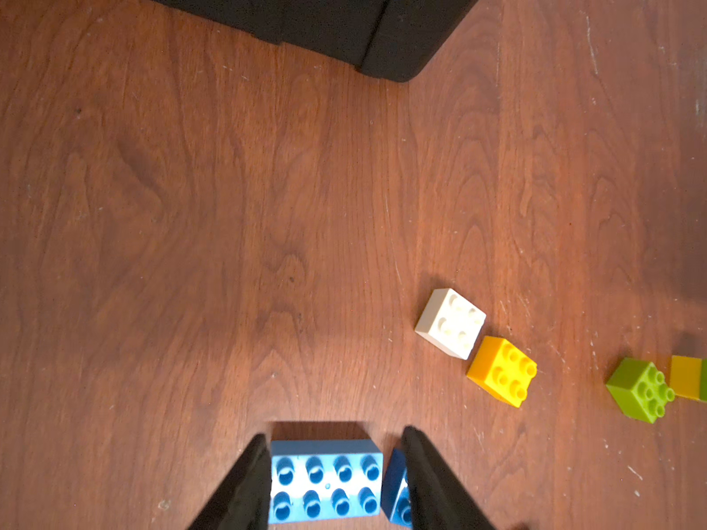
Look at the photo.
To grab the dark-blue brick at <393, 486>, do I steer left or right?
Right
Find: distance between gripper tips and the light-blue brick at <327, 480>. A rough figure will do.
3in
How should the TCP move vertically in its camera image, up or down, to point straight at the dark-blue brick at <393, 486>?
Down
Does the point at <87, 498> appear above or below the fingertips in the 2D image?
Below
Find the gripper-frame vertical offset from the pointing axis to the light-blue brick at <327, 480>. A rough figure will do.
Down: 3in
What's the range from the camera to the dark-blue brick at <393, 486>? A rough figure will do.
7in
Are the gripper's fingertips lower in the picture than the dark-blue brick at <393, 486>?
No
